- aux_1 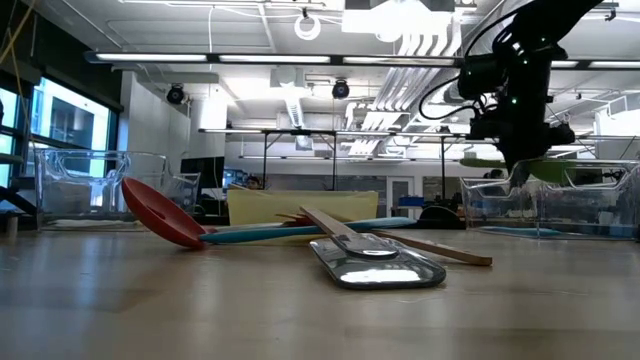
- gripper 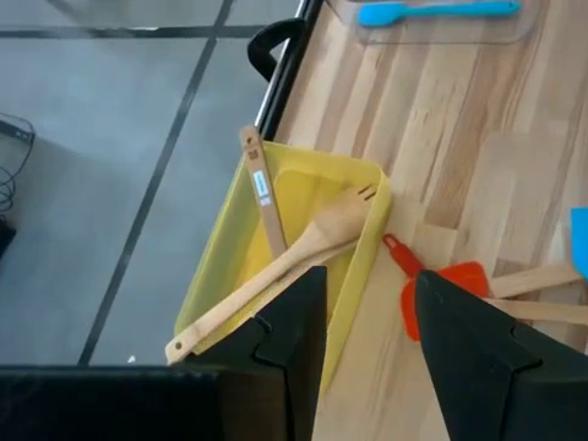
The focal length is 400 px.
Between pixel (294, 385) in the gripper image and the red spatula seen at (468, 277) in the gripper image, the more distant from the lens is the red spatula seen at (468, 277) in the gripper image.
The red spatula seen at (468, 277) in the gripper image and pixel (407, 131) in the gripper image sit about 194 millimeters from each other.
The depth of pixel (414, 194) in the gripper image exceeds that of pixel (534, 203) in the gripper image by 65 millimeters.
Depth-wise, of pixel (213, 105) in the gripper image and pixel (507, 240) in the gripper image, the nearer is pixel (507, 240) in the gripper image.
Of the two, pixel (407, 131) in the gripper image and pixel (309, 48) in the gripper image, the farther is pixel (309, 48) in the gripper image.
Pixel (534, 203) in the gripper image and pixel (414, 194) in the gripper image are 123 millimeters apart.
